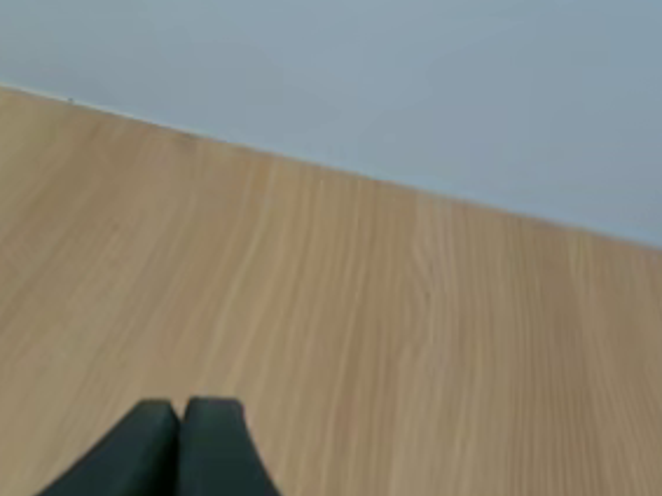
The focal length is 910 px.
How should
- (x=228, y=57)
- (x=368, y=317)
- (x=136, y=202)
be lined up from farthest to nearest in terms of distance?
(x=228, y=57) > (x=136, y=202) > (x=368, y=317)

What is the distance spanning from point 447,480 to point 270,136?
9.06 inches

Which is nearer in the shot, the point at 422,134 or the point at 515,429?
the point at 515,429

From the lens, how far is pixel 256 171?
0.484 m

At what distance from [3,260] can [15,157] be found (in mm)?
84

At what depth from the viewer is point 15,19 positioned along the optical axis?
47.9 cm

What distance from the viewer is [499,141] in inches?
19.03

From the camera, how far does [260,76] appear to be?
1.572 ft

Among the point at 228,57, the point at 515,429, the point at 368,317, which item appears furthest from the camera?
the point at 228,57

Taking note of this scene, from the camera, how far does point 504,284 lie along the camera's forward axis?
449 mm

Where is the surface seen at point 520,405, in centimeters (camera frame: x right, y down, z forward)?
(7.7, 6.4, 38.0)

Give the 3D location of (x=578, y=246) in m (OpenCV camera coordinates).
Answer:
(0.132, -0.001, 0.491)

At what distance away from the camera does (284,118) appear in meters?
0.491

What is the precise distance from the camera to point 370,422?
1.162 ft

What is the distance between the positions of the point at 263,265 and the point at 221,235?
2.8 centimetres

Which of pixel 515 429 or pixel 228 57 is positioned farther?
pixel 228 57

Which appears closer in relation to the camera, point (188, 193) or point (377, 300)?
point (377, 300)

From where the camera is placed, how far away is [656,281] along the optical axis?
479 millimetres

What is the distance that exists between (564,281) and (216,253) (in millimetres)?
175

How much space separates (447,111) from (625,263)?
0.407ft

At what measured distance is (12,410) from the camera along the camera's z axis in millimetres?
319

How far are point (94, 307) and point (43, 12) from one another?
0.192m

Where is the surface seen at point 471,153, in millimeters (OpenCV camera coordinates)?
(75, -51, 489)
